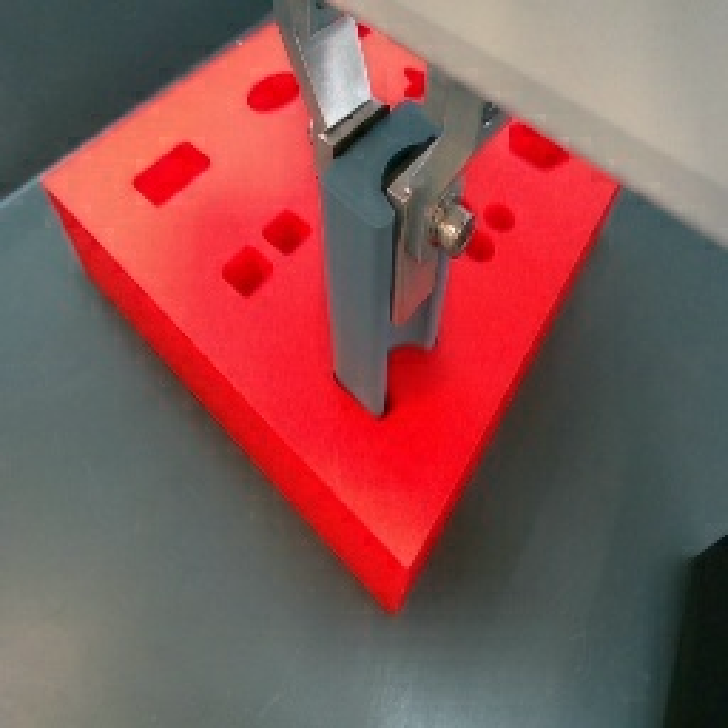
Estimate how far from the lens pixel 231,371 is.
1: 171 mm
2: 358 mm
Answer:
1
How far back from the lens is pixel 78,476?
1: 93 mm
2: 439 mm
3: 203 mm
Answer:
3
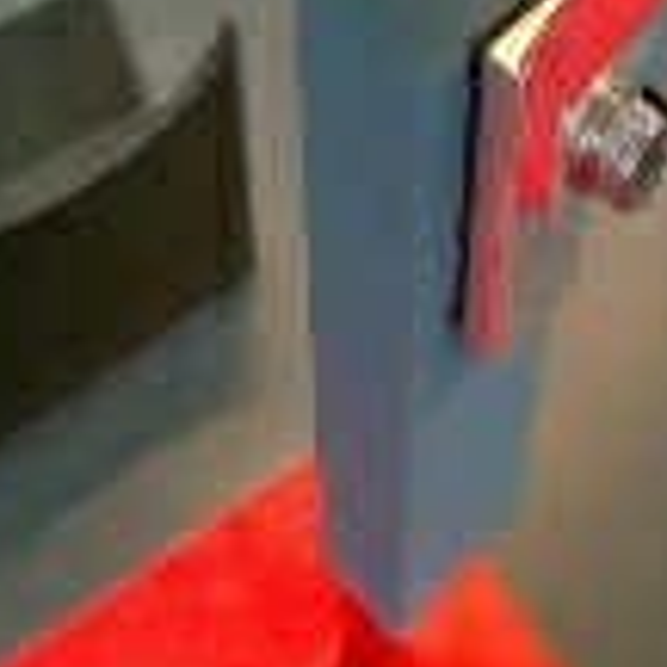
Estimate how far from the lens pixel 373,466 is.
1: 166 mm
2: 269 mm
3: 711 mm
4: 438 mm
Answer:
1
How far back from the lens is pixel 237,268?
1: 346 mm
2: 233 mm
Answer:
1
